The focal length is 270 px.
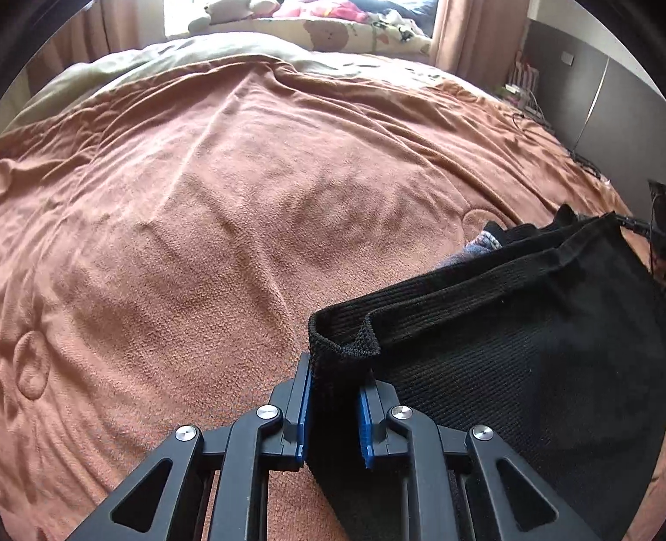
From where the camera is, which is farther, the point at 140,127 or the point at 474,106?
the point at 474,106

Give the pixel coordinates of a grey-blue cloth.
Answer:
(478, 247)

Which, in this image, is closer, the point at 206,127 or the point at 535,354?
the point at 535,354

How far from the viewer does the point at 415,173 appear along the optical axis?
0.230 metres

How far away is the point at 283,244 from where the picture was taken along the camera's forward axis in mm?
166

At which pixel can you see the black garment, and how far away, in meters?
[525, 363], 0.127 meters

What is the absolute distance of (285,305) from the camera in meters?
0.143

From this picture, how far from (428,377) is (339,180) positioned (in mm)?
157

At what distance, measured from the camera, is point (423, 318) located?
130 millimetres

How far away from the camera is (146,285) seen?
5.21 inches

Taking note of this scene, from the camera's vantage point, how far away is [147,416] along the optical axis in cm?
9.7

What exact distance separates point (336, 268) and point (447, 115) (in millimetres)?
345

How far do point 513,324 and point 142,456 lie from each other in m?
0.233

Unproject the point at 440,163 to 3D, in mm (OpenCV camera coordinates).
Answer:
(113, -115, 251)

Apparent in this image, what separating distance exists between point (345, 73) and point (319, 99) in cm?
30.9

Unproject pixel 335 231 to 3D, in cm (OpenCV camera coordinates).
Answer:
(0.2, -2.7, 18.1)

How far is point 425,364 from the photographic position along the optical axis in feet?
0.410

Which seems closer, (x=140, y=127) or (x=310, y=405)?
(x=310, y=405)

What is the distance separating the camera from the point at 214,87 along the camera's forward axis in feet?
1.047
